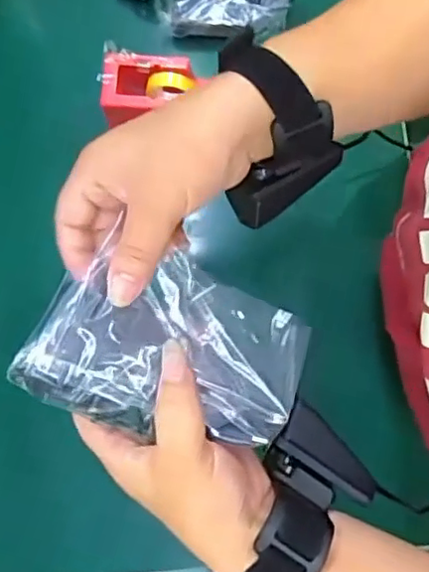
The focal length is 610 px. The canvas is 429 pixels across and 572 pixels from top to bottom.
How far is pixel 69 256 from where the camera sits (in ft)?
1.018

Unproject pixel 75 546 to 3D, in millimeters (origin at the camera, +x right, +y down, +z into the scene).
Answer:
(-116, 214, 541)

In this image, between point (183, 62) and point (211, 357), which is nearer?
point (211, 357)

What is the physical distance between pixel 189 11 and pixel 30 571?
0.495 metres

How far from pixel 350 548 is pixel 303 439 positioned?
56 mm

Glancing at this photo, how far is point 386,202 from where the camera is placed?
55.4 centimetres

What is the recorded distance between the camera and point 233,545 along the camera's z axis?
309mm

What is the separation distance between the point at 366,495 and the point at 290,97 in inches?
8.69

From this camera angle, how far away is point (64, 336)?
0.294 meters

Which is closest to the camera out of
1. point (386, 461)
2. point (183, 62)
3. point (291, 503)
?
point (291, 503)

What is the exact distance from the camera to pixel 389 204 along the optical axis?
21.87 inches

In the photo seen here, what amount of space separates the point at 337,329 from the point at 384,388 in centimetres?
6.7

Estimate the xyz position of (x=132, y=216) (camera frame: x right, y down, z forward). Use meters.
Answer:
(-0.039, -0.033, 0.286)

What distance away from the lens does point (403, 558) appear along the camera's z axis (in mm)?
340

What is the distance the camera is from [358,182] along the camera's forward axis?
545 millimetres

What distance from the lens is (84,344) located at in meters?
0.296

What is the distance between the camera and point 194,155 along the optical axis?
0.278 metres

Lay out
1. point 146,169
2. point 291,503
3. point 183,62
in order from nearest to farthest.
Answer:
1. point 146,169
2. point 291,503
3. point 183,62

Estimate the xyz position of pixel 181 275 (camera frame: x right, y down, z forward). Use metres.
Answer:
(-0.016, -0.006, 0.304)

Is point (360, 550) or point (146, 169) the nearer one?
point (146, 169)

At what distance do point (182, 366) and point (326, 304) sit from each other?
307mm

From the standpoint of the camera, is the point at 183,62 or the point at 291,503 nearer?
the point at 291,503

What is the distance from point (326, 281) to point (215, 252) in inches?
4.29
